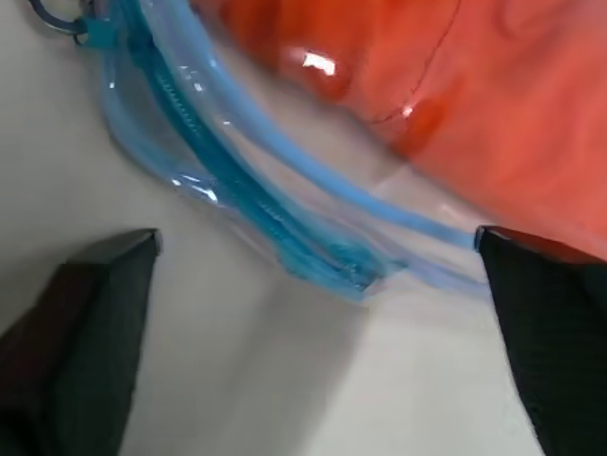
<question>Please determine how far apart the surface at (72, 267) and the surface at (471, 91) are. Roughly is fine. Use a full sentence.</question>
<answer>The distance separating the surface at (72, 267) and the surface at (471, 91) is roughly 10 centimeters.</answer>
<question>The surface at (47, 53) — depth? Roughly is fine. Tell me briefly.</question>
<answer>The surface at (47, 53) sits 11 centimeters from the camera.</answer>
<question>What's the straight distance from the surface at (554, 37) over to the surface at (47, 53)? Roughly is fine. Use a full sentence.</question>
<answer>distance from the surface at (554, 37) to the surface at (47, 53) is roughly 13 centimeters</answer>
<question>What depth would a depth sensor at the camera report for the surface at (72, 267)? Roughly is fine. Use a full sentence.</question>
<answer>The camera sees the surface at (72, 267) at a depth of 7 centimeters.</answer>
<question>The surface at (399, 23) to the surface at (548, 421), how far? Roughly is fine. Use a full sentence.</question>
<answer>A straight line from the surface at (399, 23) to the surface at (548, 421) would be 9 centimeters long.</answer>
<question>Estimate how far from the lens the surface at (548, 421) is. Roughly is fine. Use a full sentence.</question>
<answer>The distance between the lens and the surface at (548, 421) is 8 centimeters.</answer>
